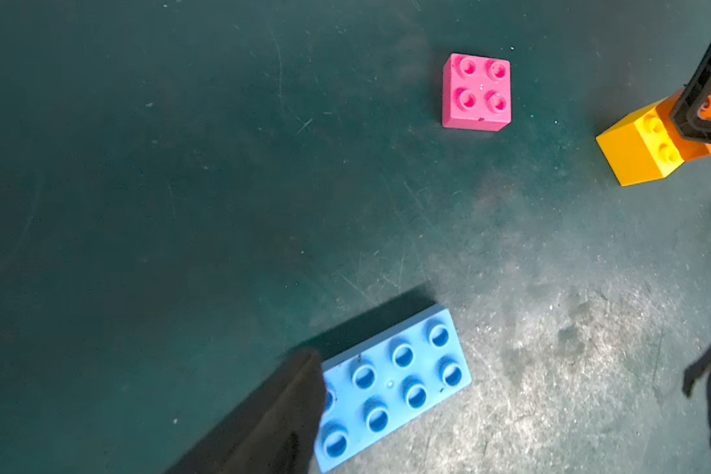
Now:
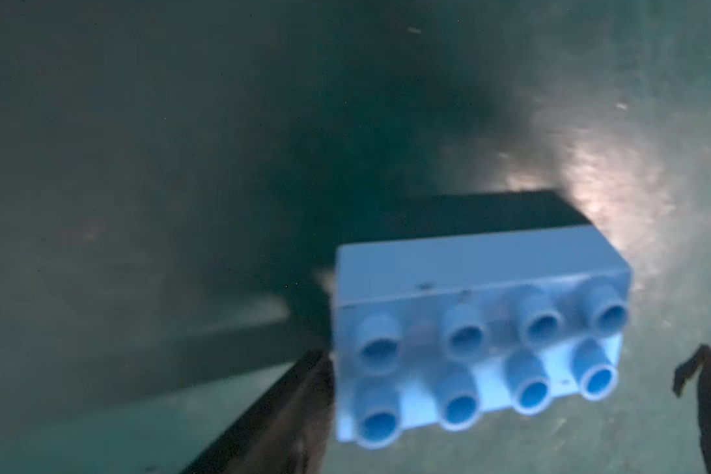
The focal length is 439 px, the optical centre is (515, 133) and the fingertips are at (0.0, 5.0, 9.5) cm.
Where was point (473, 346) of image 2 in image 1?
[372, 380]
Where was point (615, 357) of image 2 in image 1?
[461, 359]
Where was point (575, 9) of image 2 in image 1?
[375, 206]
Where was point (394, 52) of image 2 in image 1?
[296, 266]
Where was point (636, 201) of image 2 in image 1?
[456, 279]
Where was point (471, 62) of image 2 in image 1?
[334, 253]
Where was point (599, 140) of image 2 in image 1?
[417, 258]
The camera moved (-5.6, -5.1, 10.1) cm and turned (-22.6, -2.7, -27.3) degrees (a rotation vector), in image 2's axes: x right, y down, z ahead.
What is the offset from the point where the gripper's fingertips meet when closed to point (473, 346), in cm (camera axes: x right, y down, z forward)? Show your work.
Same point in image 1: (372, 380)
Lens distortion: small
Without the rotation = (372, 380) rotated by (22.6, 2.7, 27.3) degrees = (358, 114)
Shift in y = 114 - 346 = -232 px
Pixels from centre = 114 - 133 = -19 px
Depth = (focal length * move down - pixels from centre * move ahead) / shift = (439 * (-5.1) - (-19) * 10.1) / (-232) = (-2238.9 - (-191.9)) / (-232) = -2047 / (-232) = 8.8 cm
Right of the camera ≈ -0.8 cm
Down from the camera ≈ 4.0 cm
From the fingertips = (right, down, depth) - fingertips = (-0.8, 4.0, 8.8) - (0.0, 5.0, 9.5) = (-0.8, -1.0, -0.7) cm
Between the fingers? maybe
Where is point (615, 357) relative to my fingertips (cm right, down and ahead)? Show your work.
Same point in image 1: (461, 359)
Lens distortion: small
Without the rotation = (461, 359) rotated by (22.6, 2.7, 27.3) degrees = (436, 135)
Shift in y = 135 - 357 = -222 px
Pixels from centre = 135 - 133 = 2 px
Depth = (focal length * move down - pixels from centre * move ahead) / shift = (439 * (-5.1) - 2 * 10.1) / (-222) = (-2238.9 - 20.2) / (-222) = -2259.1 / (-222) = 10.2 cm
Right of the camera ≈ 2.3 cm
Down from the camera ≈ 4.9 cm
From the fingertips = (right, down, depth) - fingertips = (2.3, 4.9, 10.2) - (0.0, 5.0, 9.5) = (2.3, -0.1, 0.7) cm
Between the fingers? maybe
